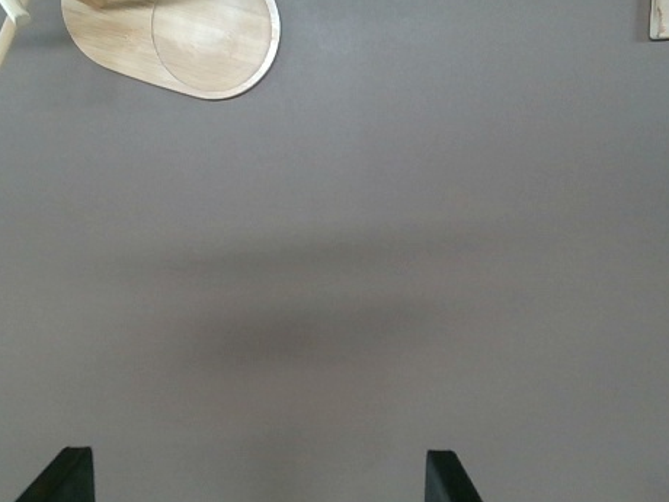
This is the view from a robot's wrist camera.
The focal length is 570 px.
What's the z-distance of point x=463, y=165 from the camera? 59.6 centimeters.
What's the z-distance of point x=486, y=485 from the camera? 68.8 centimeters.
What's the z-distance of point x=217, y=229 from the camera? 60.0 centimeters.
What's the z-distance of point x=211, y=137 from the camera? 57.7 centimeters.
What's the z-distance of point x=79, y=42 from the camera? 54.5 centimeters.
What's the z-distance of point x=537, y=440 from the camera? 67.7 centimeters.
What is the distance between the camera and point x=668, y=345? 65.5 centimeters.
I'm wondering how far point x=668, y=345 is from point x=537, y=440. 18.1 centimeters.
